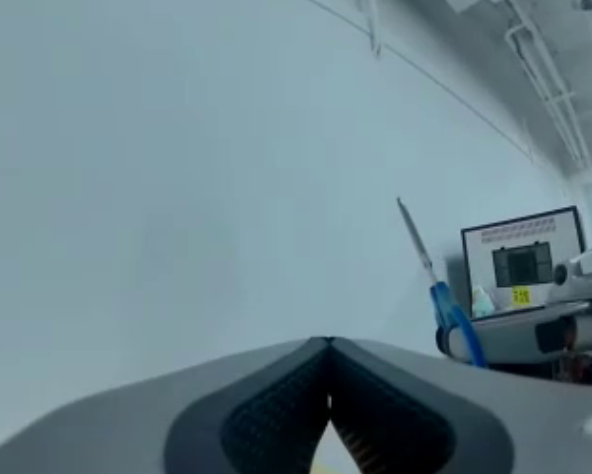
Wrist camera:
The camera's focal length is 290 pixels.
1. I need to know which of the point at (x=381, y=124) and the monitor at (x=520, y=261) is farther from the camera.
the point at (x=381, y=124)
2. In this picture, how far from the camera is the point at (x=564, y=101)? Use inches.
about 88.1 in
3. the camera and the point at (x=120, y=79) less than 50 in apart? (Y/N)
Y
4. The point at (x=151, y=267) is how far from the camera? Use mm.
about 546 mm
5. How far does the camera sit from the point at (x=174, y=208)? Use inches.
about 22.9 in
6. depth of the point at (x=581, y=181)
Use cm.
about 406.2 cm
